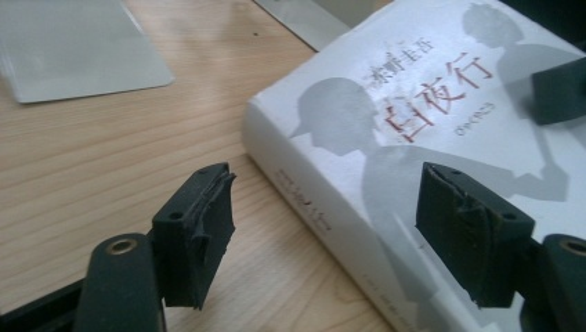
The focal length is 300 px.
Input: What's the camera's distance to the point at 277,289?
[A] 22 centimeters
[B] 13 centimeters
[C] 37 centimeters
Output: B
Input: How far does the camera sit from the point at 365,107?
[A] 14 centimeters
[B] 23 centimeters
Output: A
Input: Is the point at 84,49 less than 10 centimeters out from the lens?
[A] No
[B] Yes
Output: A
Input: How distant is the point at 84,49 from the point at 365,107?
[A] 19 centimeters
[B] 33 centimeters
[C] 58 centimeters
Output: A
Input: Which sits closer to the camera, the point at 288,191 or the point at 237,161, in this frame?
[A] the point at 288,191
[B] the point at 237,161
Output: A
Input: need distance the point at 437,46 to the point at 288,191
[A] 11 centimeters
[B] 15 centimeters
Output: A
Input: Now find how far the point at 277,289 is from the point at 125,147.
[A] 11 centimeters
[B] 7 centimeters
Output: A
Input: Find the distance between the point at 437,46 and the camera.
[A] 27 centimeters
[B] 15 centimeters
Output: B
